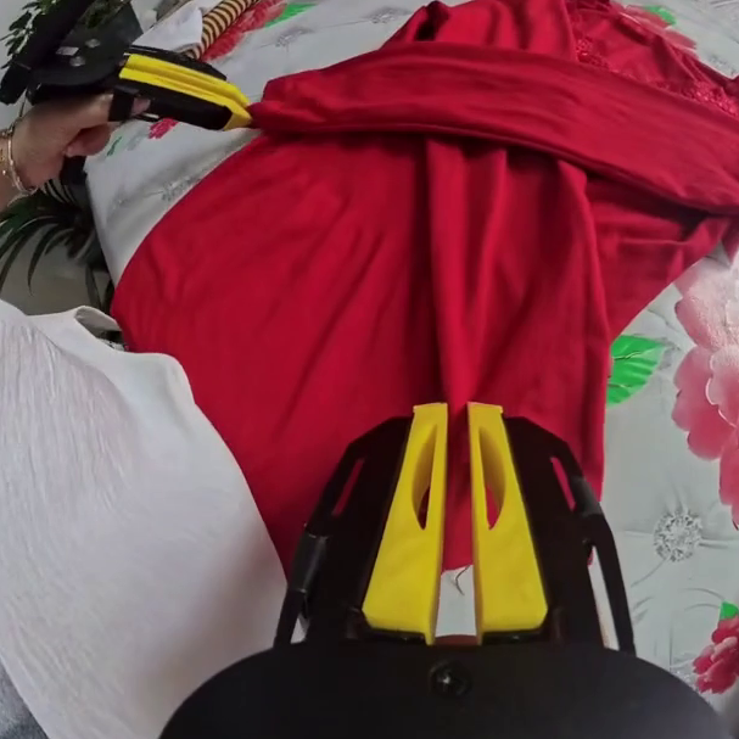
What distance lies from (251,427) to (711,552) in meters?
0.28

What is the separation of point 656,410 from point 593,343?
0.175 ft

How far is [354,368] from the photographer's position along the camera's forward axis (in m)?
0.19

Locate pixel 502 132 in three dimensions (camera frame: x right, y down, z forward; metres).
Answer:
(0.070, -0.143, 0.168)

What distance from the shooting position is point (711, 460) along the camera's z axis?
11.7 cm

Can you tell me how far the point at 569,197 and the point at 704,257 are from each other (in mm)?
94

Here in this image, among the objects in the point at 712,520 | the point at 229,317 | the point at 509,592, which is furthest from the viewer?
the point at 229,317

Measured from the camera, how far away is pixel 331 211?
0.21 metres

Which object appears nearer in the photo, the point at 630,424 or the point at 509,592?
the point at 509,592

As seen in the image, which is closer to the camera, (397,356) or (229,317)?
(397,356)

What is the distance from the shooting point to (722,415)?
0.12 meters

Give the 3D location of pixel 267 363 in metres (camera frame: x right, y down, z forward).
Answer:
(-0.062, -0.005, 0.206)

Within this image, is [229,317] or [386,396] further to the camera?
[229,317]

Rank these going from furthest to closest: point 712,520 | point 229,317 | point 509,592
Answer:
1. point 229,317
2. point 712,520
3. point 509,592

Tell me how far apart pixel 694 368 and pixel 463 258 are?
142 millimetres

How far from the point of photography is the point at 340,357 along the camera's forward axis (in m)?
0.19

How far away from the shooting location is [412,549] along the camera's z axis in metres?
0.07

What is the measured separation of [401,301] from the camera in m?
0.19

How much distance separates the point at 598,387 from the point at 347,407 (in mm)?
131

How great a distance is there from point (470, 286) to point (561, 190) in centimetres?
7.9

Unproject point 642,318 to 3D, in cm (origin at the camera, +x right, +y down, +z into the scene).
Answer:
(14.3, -3.3, 14.4)

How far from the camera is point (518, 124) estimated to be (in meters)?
0.16

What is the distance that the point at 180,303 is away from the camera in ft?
0.76
